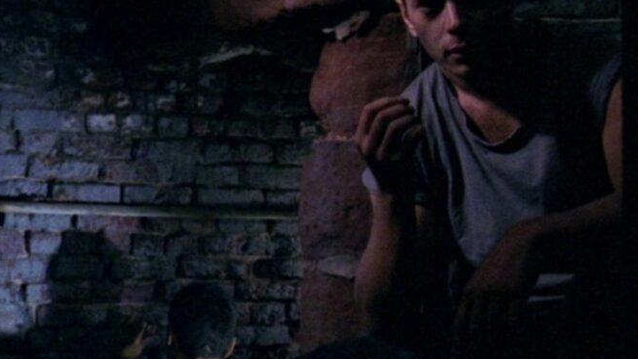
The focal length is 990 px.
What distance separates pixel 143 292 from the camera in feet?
12.5

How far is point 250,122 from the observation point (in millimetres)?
3873

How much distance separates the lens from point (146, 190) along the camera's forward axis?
12.5 feet

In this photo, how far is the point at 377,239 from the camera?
232 cm

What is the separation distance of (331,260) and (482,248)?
1.70 feet

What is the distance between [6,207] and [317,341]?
5.01 feet

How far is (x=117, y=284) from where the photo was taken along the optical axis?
3789mm

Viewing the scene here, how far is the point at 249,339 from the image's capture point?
3843mm

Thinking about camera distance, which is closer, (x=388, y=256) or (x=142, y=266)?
(x=388, y=256)

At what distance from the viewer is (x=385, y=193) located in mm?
2290

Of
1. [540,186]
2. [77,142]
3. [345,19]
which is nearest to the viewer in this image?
[540,186]

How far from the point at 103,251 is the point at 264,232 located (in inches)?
24.4

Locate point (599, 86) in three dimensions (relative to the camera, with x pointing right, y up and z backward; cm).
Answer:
(63, 21, -222)

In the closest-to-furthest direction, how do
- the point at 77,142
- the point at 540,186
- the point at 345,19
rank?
the point at 540,186, the point at 345,19, the point at 77,142

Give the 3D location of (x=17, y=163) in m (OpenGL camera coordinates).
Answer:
(-1.12, 0.06, -3.70)

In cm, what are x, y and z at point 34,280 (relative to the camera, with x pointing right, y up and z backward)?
(-106, -38, -371)

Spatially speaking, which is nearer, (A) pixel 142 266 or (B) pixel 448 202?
(B) pixel 448 202

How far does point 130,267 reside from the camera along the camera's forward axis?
3.80 metres

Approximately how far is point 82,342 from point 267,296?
0.72 metres

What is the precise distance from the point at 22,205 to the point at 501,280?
2242 millimetres

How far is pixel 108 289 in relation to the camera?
3.78 metres

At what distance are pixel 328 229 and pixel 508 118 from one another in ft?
2.01

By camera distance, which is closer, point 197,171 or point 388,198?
point 388,198
